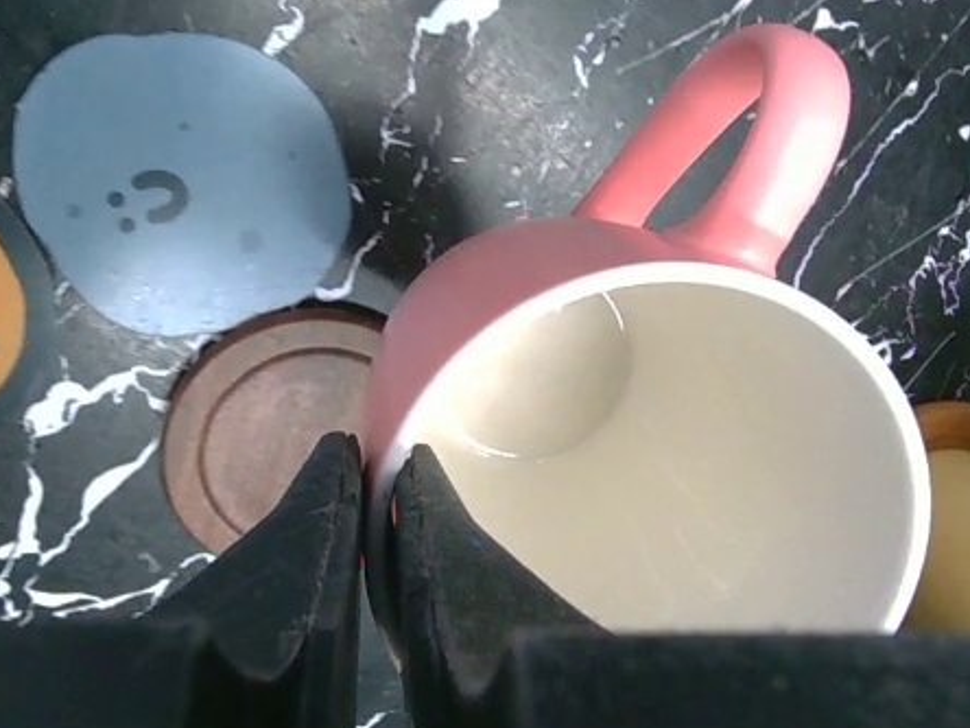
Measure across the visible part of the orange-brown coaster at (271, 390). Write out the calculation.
Actual size ≈ 7.9 cm
Opposite edges: (169, 494), (368, 313)
Size in pixels = √((368 − 169)² + (494 − 313)²) = 269 px
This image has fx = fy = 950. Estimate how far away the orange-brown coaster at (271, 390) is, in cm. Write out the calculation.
Distance = focal length × actual size ÷ size in pixels = 950 × 7.9 ÷ 269 = 27.9 cm
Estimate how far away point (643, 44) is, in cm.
26.8
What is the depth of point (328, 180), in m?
0.263
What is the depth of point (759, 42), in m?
0.144
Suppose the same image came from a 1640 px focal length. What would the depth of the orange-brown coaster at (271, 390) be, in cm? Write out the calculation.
Distance = focal length × actual size ÷ size in pixels = 1640 × 7.9 ÷ 269 = 48.2 cm
